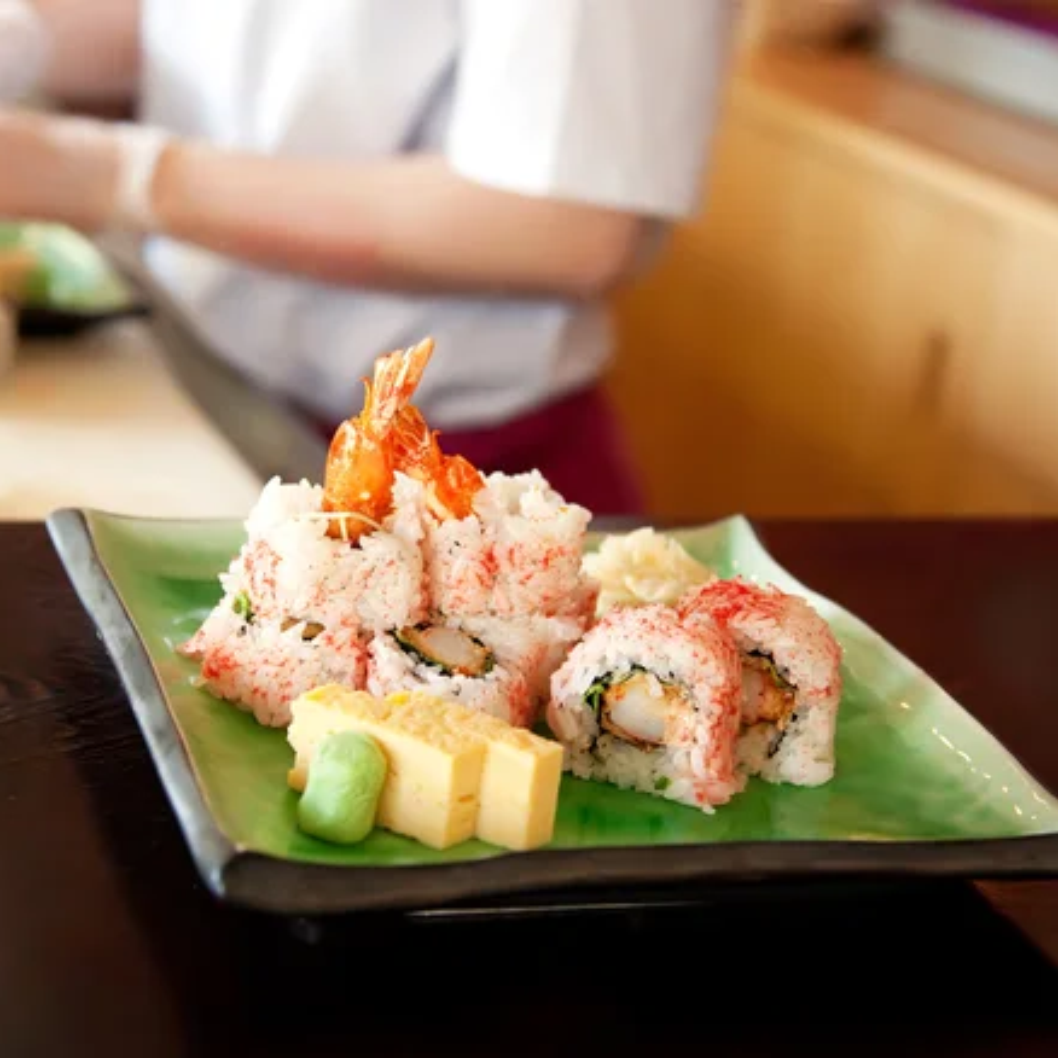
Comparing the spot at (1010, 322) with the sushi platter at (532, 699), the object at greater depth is the spot at (1010, 322).
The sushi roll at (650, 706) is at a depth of 74.3 cm.
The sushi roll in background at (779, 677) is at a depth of 76.7 cm.
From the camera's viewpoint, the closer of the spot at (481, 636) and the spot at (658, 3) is the spot at (481, 636).
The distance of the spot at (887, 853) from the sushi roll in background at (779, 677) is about 7.5 cm.
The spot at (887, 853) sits 70.5 cm from the camera.
